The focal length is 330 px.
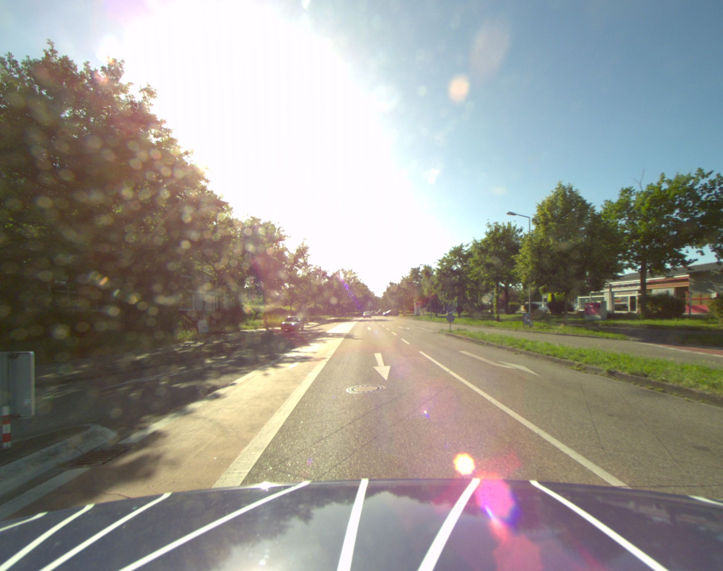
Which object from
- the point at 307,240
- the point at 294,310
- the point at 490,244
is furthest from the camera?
the point at 294,310

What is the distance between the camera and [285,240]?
128 feet

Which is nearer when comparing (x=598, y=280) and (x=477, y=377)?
(x=477, y=377)

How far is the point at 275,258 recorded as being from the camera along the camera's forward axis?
2653 centimetres

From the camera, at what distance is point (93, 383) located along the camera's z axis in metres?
9.17

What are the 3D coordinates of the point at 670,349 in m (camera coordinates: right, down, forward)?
(12.34, 2.60, 12.81)

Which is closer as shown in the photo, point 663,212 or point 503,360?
point 503,360

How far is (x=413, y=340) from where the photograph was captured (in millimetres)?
17661

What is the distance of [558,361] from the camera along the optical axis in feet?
29.7

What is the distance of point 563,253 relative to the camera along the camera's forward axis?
67.4ft

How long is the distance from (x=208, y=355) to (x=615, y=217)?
90.6ft

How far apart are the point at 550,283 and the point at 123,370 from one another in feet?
73.7

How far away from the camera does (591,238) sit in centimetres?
2048

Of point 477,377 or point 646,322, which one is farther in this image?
point 646,322

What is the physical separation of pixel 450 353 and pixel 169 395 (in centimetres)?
915

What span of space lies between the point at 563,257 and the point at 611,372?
18.4 metres

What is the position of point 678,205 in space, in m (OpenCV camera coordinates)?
(21.27, -5.31, 22.43)

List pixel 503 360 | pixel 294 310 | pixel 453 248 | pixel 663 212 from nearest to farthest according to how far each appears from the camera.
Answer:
pixel 503 360, pixel 663 212, pixel 453 248, pixel 294 310

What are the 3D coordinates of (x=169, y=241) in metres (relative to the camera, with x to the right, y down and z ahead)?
(-7.41, -1.64, 12.98)

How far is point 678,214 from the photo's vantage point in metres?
24.7

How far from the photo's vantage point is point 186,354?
14028 mm

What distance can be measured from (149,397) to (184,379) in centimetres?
211

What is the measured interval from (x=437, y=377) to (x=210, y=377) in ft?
21.0
